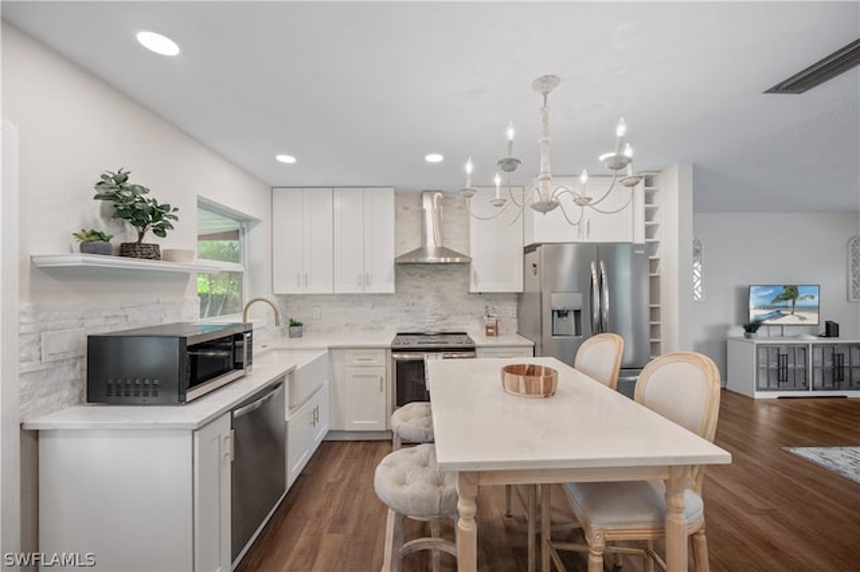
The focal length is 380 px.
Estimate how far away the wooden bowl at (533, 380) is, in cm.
170.5
